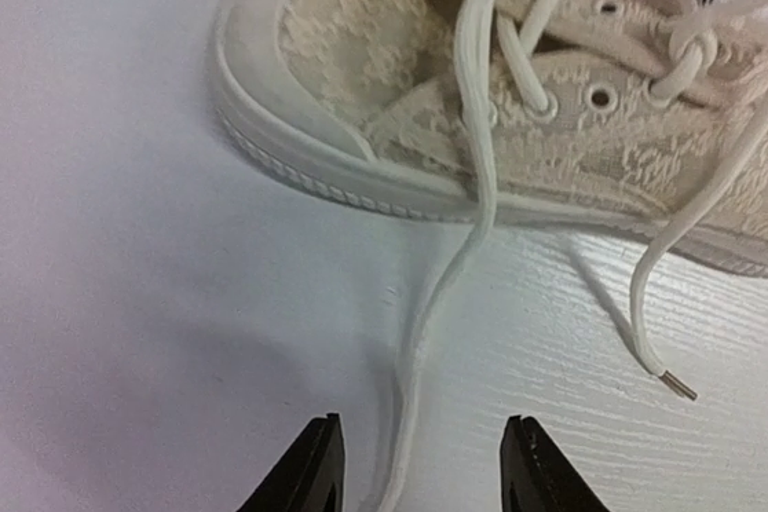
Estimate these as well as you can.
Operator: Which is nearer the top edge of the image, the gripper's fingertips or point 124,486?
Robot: the gripper's fingertips
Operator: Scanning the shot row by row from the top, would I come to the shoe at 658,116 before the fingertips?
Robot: yes
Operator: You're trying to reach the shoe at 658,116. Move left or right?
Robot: right
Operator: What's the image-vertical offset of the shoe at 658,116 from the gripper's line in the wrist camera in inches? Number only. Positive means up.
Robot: +2.3
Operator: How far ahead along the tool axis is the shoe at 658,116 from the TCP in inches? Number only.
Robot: 1.7
